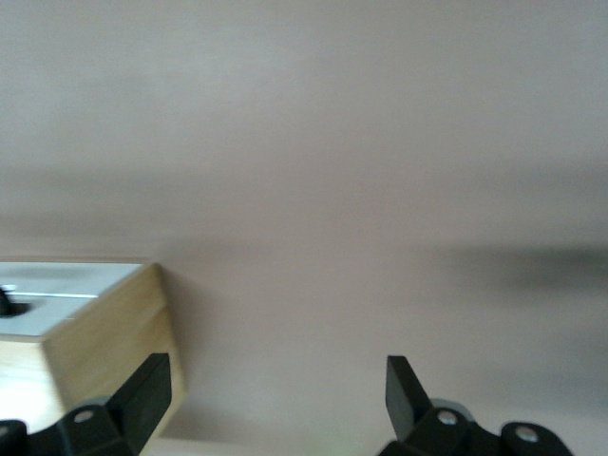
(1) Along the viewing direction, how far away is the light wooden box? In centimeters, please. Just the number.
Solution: 43.0
